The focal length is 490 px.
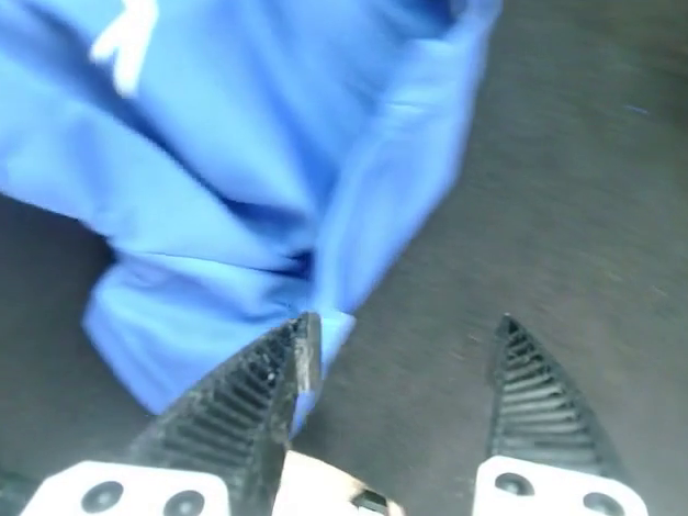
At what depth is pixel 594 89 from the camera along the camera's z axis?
7.23 inches

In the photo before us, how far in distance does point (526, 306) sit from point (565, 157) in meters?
0.06

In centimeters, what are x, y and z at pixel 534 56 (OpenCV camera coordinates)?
(7.0, -7.4, 18.2)

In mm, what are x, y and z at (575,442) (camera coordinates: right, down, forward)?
(40, 32, 86)

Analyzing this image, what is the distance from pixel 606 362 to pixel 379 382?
96 mm

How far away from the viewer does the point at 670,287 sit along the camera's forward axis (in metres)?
0.20

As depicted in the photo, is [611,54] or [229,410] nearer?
[229,410]

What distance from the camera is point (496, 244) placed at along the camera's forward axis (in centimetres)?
19.7

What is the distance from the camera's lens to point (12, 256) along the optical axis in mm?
200

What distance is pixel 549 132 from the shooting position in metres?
0.19

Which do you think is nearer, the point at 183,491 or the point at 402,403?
the point at 183,491

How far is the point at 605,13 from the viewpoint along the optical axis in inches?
7.02

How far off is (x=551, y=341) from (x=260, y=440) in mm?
154

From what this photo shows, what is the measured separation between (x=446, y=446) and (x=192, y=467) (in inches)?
6.27

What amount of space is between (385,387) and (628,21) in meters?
0.17

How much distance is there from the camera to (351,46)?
7.06 inches

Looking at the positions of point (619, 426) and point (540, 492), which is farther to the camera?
point (619, 426)

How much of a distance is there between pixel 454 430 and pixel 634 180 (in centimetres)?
12.7

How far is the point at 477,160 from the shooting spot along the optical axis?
7.47 inches

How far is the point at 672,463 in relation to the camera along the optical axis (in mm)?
218

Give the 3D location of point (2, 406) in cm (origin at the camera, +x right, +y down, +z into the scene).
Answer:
(-14.7, 6.4, 21.6)
